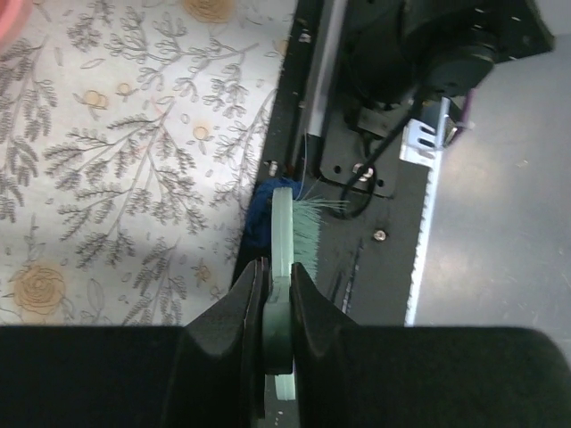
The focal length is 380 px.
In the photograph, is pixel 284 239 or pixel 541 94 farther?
pixel 541 94

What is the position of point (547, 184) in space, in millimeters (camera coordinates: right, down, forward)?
(270, -31, 393)

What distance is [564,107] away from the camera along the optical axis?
40.6cm

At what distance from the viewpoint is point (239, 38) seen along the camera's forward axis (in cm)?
27.5

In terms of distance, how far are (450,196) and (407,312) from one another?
0.361 feet

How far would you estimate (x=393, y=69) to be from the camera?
258 mm

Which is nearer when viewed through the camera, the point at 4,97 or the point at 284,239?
the point at 284,239

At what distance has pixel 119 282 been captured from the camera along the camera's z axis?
242 mm

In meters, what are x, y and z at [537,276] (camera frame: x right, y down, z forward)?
(0.254, 0.064, 0.384)

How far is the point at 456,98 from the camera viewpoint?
1.141 ft

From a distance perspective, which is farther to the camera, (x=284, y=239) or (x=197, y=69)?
(x=197, y=69)

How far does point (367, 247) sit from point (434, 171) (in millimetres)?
95

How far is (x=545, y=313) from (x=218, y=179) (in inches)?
14.10

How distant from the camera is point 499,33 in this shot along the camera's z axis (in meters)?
0.189

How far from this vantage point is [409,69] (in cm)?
24.9

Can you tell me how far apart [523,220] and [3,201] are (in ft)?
1.411

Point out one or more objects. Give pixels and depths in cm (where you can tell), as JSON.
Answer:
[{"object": "teal hand brush", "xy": [285, 234], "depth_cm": 12.3}, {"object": "navy wad", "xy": [263, 215]}]

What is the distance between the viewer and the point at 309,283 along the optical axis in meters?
0.116
